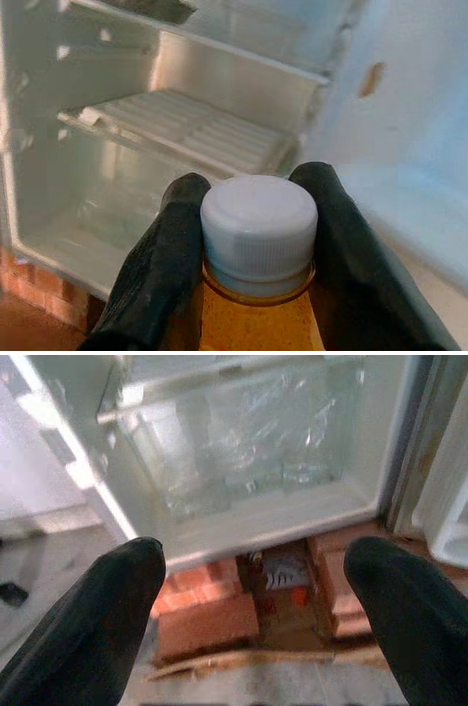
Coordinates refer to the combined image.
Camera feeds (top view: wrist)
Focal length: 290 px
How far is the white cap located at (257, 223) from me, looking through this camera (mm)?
63mm

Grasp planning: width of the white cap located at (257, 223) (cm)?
2.6cm

